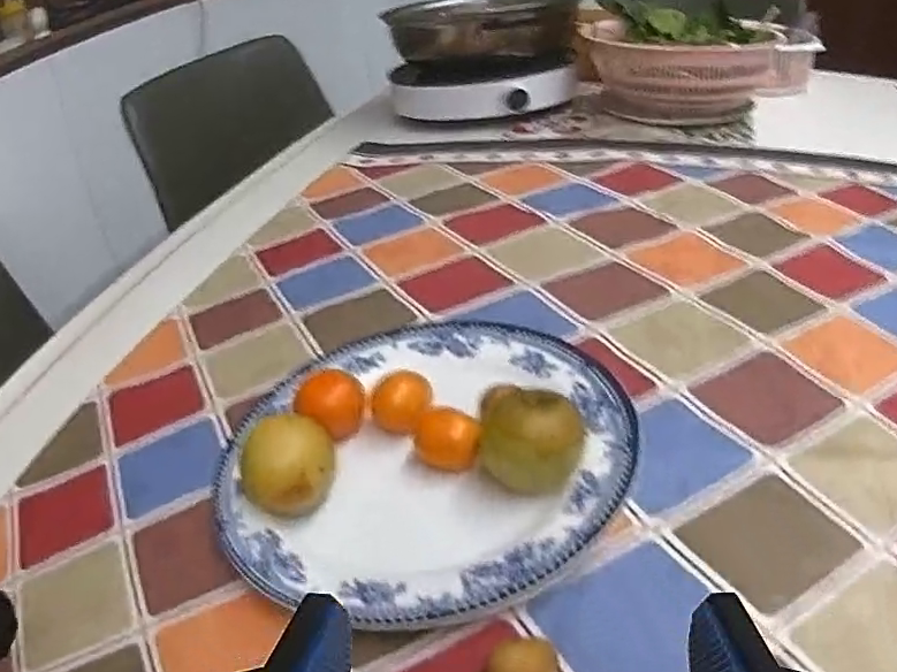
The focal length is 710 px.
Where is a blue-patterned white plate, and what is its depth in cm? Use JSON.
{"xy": [416, 546], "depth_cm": 31.6}
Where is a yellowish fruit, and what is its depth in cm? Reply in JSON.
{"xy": [288, 457], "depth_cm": 31.4}
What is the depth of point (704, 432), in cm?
36.1
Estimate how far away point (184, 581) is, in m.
0.310
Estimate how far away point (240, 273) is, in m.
0.565
